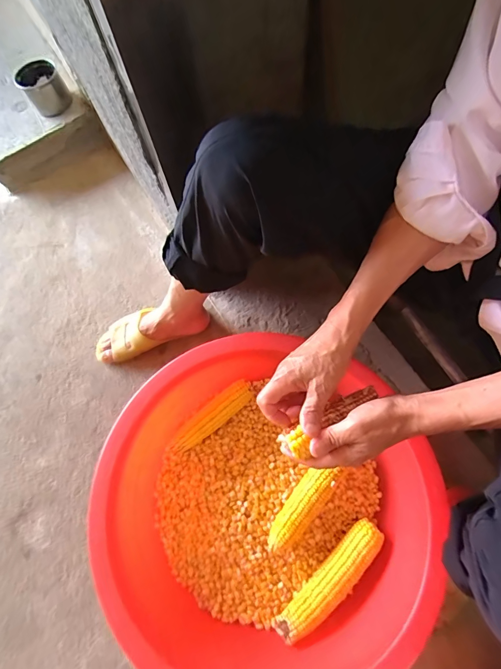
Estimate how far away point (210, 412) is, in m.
0.651
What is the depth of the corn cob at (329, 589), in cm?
57.0
